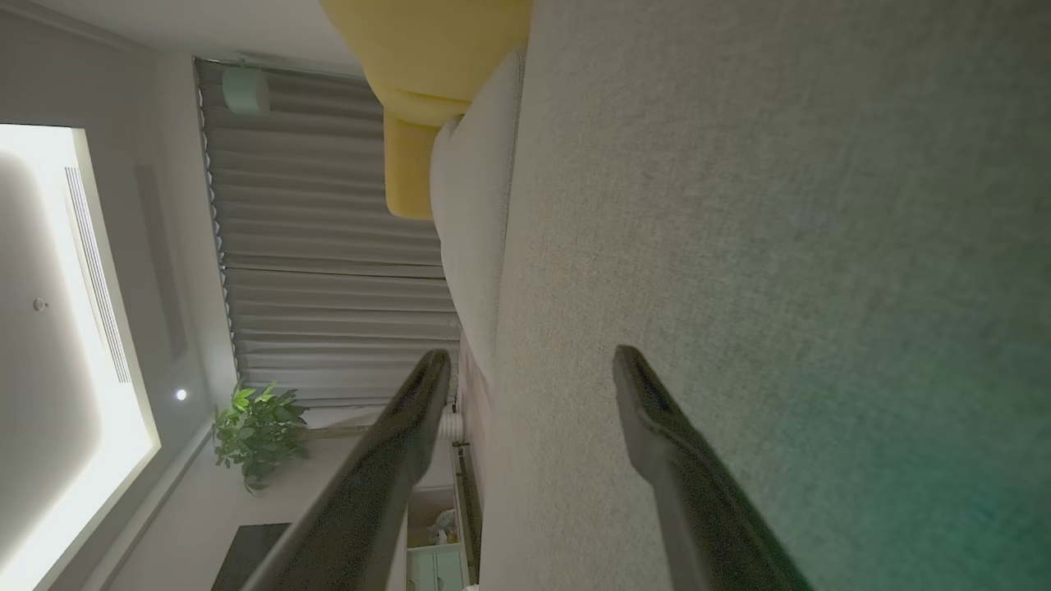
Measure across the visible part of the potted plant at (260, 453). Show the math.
Actual span ≈ 69.9 cm
Edges: (257, 395), (262, 488)
Span in the image = √((262 − 257)² + (488 − 395)²) = 93 px
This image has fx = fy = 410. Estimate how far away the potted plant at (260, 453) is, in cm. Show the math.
Depth = focal length × actual span / span in the image = 410 × 69.9 / 93 = 308.2 cm
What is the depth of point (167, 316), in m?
3.02
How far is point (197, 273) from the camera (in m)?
3.20
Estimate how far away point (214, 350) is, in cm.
342.6
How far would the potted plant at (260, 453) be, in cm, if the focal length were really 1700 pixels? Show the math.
Depth = focal length × actual span / span in the image = 1700 × 69.9 / 93 = 1277.7 cm
